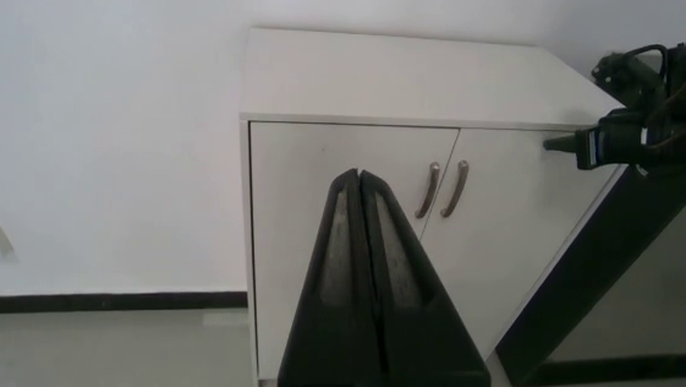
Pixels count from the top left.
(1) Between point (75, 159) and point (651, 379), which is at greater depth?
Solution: Point (651, 379)
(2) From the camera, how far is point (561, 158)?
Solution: 21.9 inches
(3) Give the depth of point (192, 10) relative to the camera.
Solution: 25.2 inches
